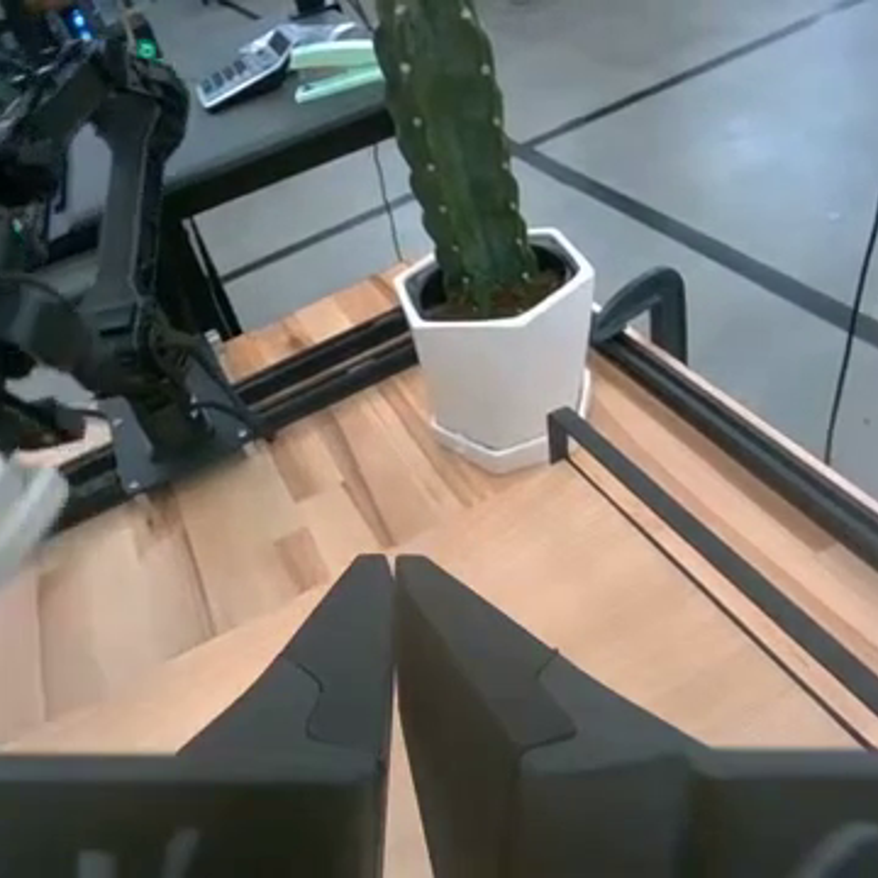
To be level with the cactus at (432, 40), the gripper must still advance 40.3 cm.
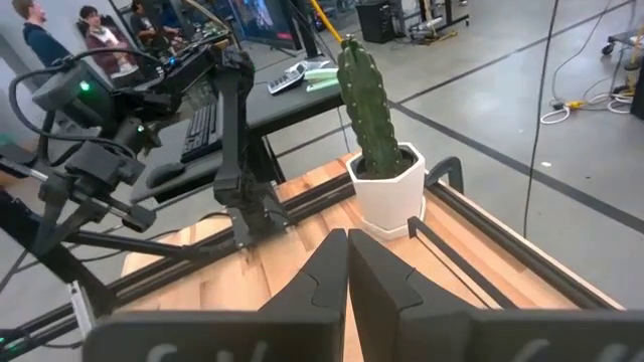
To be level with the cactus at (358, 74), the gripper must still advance 41.6 cm.
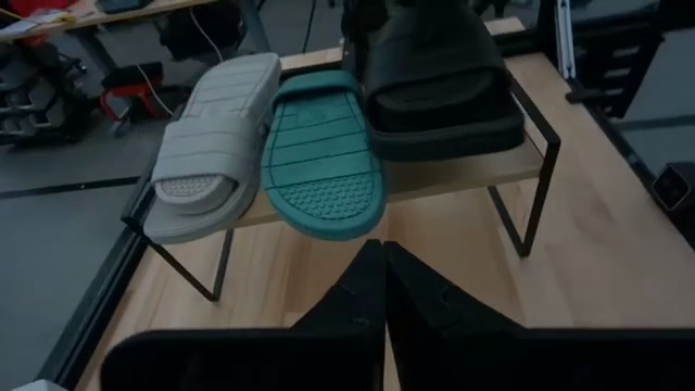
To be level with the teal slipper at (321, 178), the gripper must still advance 18.0 cm.
